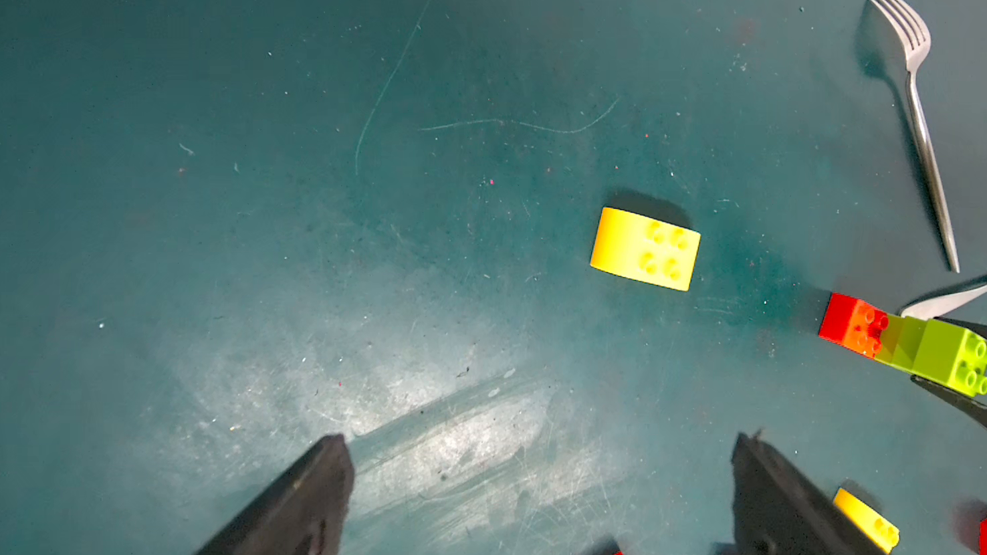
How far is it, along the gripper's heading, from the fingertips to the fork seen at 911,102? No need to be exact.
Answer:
Approx. 27cm.
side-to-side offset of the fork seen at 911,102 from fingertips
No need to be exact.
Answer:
Right: 27cm.
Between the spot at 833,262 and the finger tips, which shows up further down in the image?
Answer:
The finger tips.
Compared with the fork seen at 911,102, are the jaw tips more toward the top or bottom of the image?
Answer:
Bottom.
